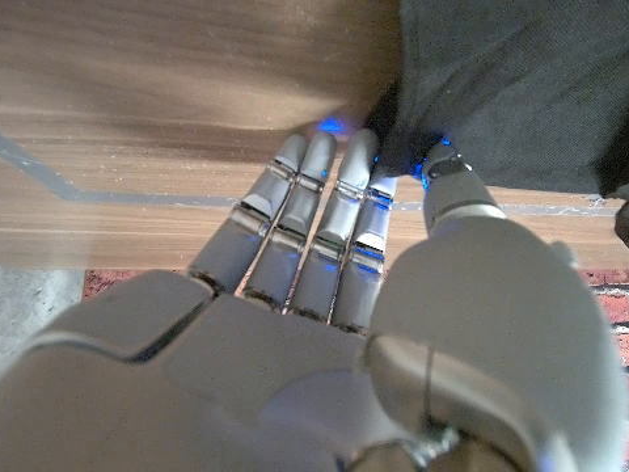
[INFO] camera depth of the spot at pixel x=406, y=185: 21.3 cm
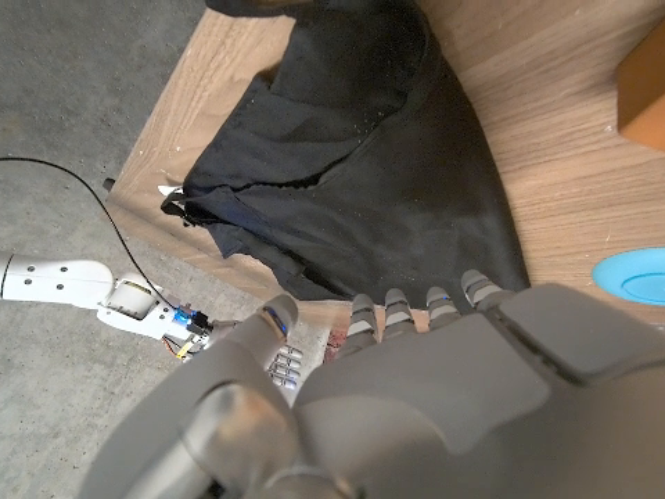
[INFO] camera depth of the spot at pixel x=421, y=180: 23.4 cm
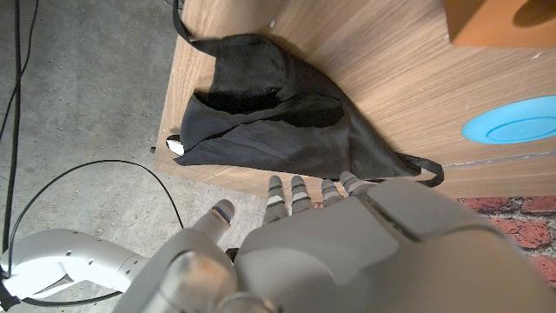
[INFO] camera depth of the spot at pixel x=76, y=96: 78.5 cm
